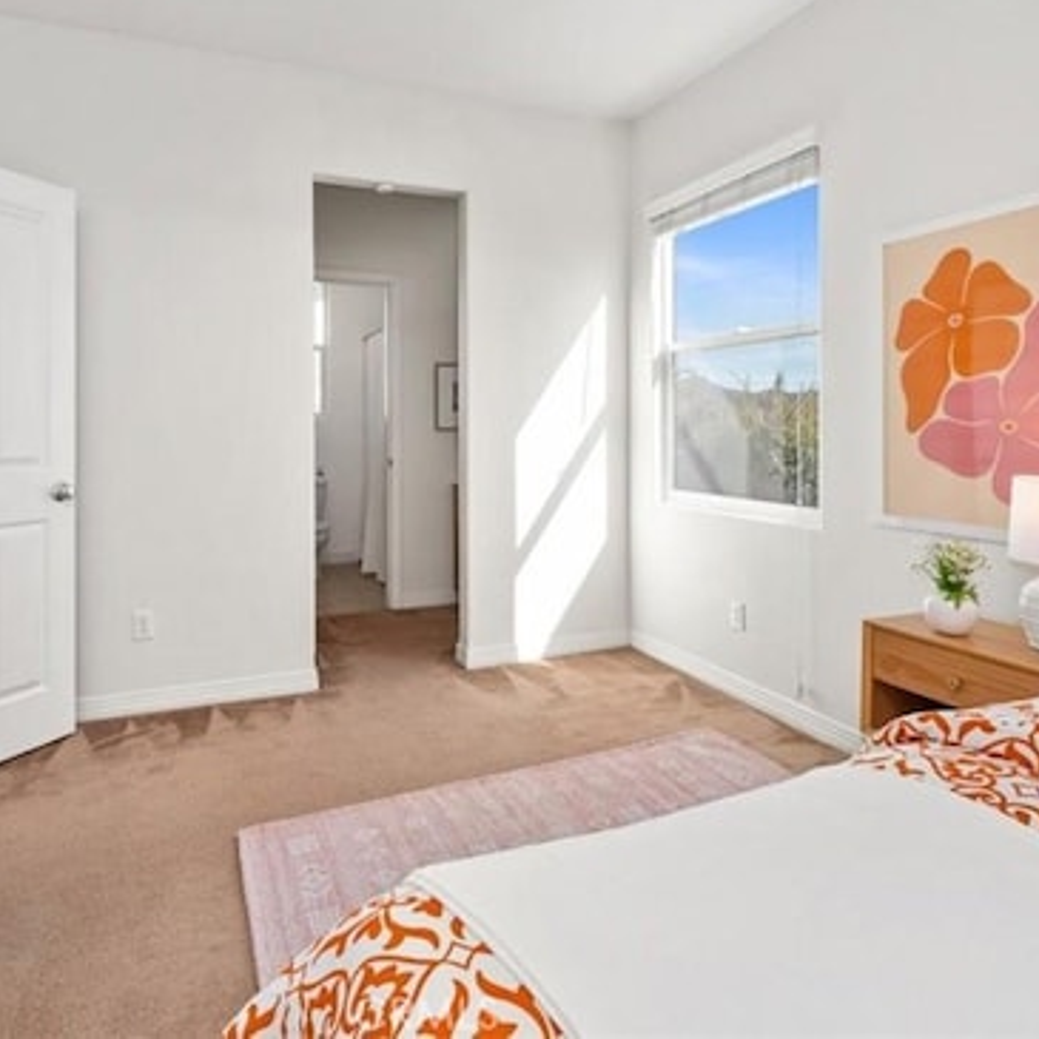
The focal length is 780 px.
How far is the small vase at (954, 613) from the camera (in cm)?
210.9
